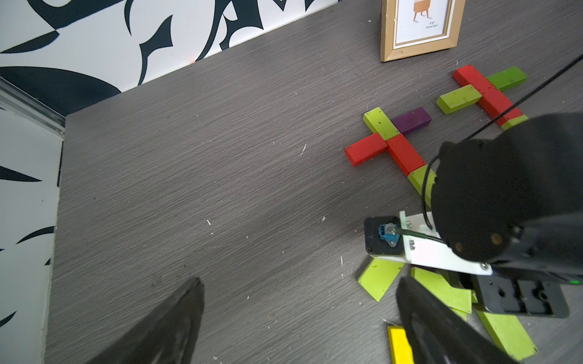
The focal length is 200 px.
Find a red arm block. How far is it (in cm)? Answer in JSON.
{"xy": [495, 102], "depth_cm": 32.7}
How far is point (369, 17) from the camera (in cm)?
48.7
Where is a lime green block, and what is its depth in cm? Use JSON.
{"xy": [379, 124], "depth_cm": 33.4}
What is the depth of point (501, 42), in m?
0.41
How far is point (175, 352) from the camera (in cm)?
8.0
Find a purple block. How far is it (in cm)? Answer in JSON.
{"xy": [416, 119], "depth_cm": 33.1}
